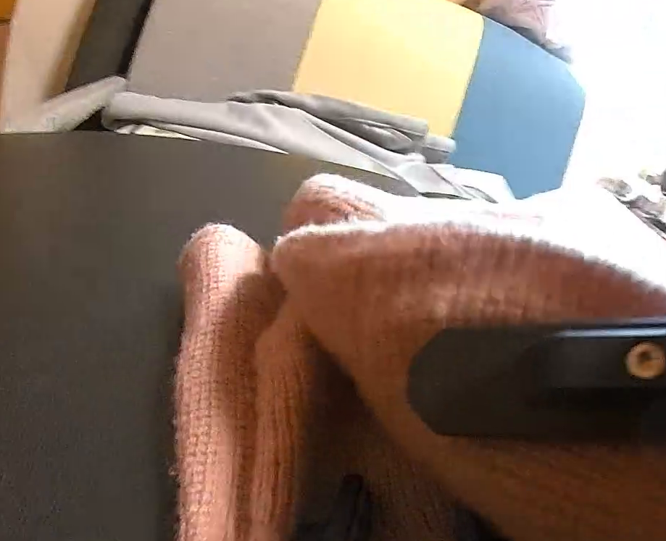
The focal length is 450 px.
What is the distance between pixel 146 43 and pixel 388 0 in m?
0.53

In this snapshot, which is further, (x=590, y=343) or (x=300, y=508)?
(x=300, y=508)

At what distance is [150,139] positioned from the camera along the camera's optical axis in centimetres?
44.6

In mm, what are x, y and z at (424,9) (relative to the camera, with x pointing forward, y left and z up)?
(927, -179, 636)

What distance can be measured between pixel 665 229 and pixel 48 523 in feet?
5.31

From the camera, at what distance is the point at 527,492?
0.07 meters

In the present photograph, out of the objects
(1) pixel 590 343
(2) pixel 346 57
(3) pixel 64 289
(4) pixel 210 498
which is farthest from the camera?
(2) pixel 346 57

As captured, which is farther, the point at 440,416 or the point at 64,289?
the point at 64,289

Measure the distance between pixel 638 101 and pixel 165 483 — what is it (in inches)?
70.65

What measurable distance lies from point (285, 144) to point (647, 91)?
140.8cm

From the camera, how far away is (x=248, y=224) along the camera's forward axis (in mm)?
306

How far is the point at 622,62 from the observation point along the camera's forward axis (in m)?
1.25

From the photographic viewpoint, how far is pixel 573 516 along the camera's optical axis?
0.193 feet

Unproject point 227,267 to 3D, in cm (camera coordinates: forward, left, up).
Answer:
(16.9, 4.0, 0.2)

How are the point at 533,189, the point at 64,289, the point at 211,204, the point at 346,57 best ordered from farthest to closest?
the point at 533,189 > the point at 346,57 > the point at 211,204 > the point at 64,289

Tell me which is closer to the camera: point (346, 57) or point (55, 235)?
point (55, 235)

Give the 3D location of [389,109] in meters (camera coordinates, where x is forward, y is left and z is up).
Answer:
(0.966, -0.112, 0.367)

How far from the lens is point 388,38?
0.92 m

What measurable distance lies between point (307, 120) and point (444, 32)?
1.411 feet

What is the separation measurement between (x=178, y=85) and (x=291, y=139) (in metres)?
0.35

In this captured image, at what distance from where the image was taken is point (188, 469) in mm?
108

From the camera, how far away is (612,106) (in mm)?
1296

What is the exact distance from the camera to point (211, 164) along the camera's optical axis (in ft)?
1.33
